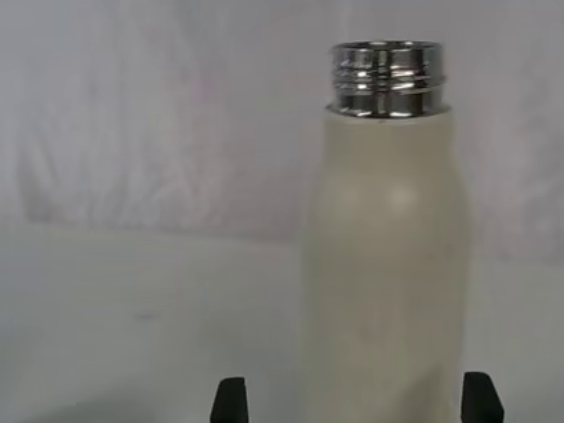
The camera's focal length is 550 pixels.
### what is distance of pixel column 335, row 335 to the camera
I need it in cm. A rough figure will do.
Approximately 20 cm.

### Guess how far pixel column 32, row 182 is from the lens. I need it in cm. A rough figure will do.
Pixel column 32, row 182 sits about 75 cm away.

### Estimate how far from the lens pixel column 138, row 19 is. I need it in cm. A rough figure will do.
Looks like 62 cm.

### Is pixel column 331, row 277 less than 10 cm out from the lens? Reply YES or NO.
NO

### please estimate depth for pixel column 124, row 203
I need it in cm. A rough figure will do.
About 72 cm.

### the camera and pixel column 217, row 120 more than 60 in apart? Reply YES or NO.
NO

